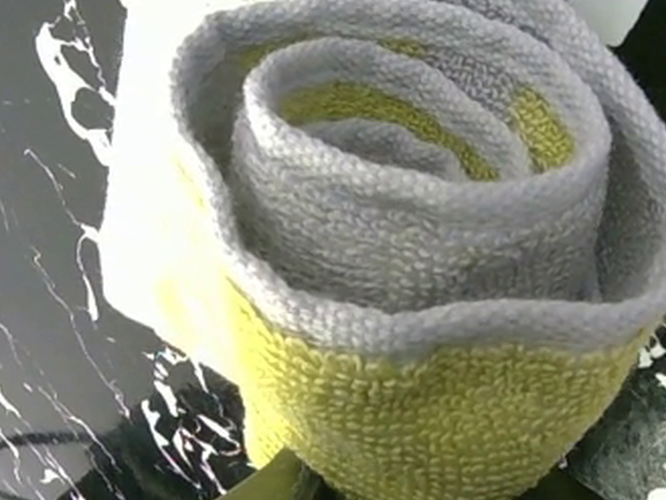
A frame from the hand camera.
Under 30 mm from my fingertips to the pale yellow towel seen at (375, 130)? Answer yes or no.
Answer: No.
